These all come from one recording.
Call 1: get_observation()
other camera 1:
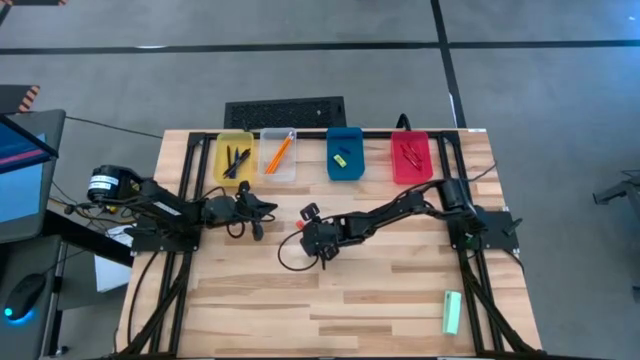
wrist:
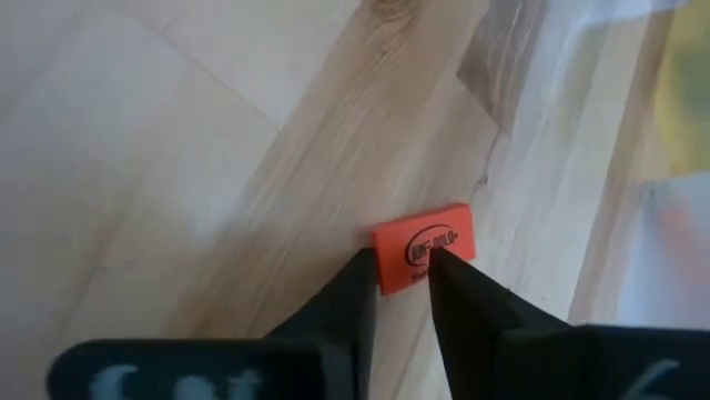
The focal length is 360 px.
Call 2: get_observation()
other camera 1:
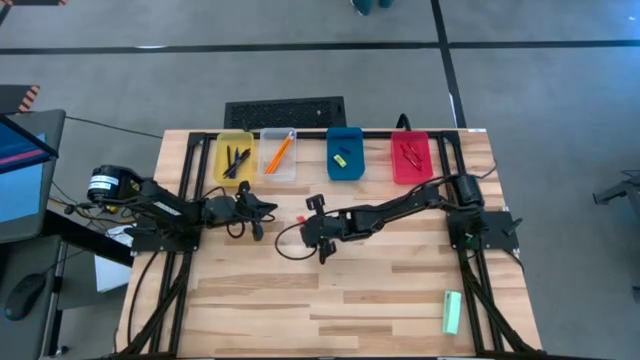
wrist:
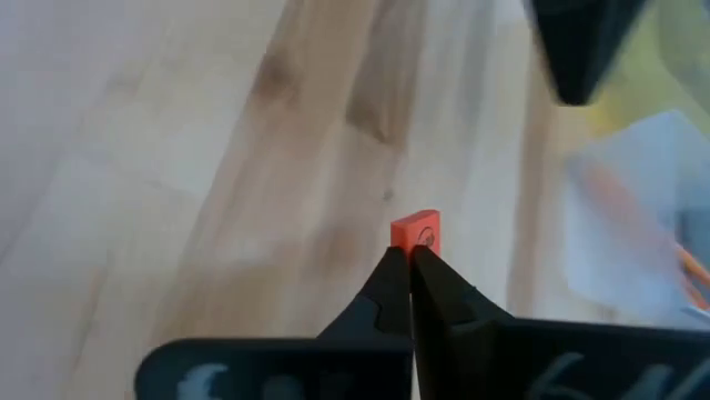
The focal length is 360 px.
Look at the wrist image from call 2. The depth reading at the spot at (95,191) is 11.6 cm.
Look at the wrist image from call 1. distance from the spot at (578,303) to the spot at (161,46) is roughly 21.6 cm
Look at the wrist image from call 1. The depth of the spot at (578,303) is 19.2 cm.
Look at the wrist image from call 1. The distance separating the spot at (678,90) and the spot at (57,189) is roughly 33.6 cm.
